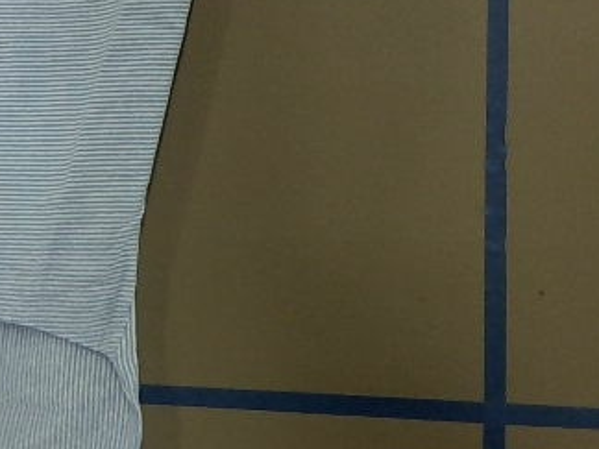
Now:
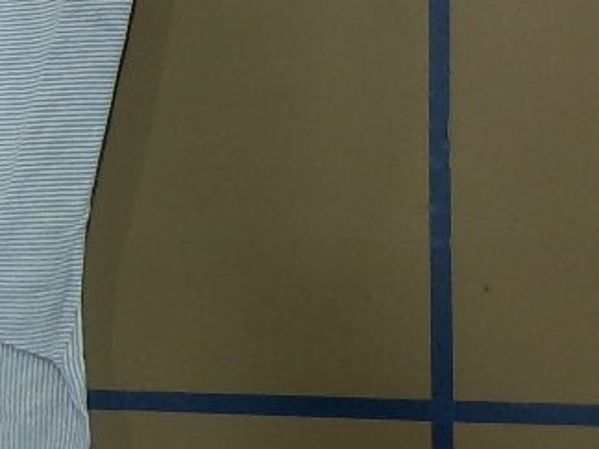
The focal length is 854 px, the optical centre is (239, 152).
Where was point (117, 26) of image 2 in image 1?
[175, 25]
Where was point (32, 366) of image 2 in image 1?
[85, 360]
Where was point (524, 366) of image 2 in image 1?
[578, 371]
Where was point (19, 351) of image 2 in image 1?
[72, 345]
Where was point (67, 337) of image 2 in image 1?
[121, 331]
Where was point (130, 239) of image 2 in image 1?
[184, 236]
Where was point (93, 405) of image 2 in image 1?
[145, 400]
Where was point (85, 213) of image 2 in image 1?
[141, 209]
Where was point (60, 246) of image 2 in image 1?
[115, 242]
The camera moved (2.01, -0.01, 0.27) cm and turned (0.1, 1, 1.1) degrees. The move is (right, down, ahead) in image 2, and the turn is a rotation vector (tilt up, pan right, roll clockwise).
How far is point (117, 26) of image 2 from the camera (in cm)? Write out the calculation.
In image 1: (175, 25)
Lens distortion: small
With the camera's turn undone = (175, 25) rotated by (-0.1, -1, -1.1) degrees = (158, 28)
Disparity in x = 158 - 117 = 41 px
Pixels from centre = 158 - 239 = -81 px
Depth = (focal length · move right - pixels from centre · move ahead) / disparity = (854 · 2.01 - (-81) · 0.27) / 41 = (1716.54 - (-21.87)) / 41 = 1738.41 / 41 = 42.4 cm
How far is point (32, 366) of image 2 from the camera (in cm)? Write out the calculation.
In image 1: (85, 360)
Lens distortion: small
With the camera's turn undone = (85, 360) rotated by (-0.1, -1, -1.1) degrees = (74, 365)
Disparity in x = 74 - 32 = 42 px
Pixels from centre = 74 - 239 = -165 px
Depth = (focal length · move right - pixels from centre · move ahead) / disparity = (854 · 2.01 - (-165) · 0.27) / 42 = (1716.54 - (-44.55)) / 42 = 1761.09 / 42 = 41.9 cm
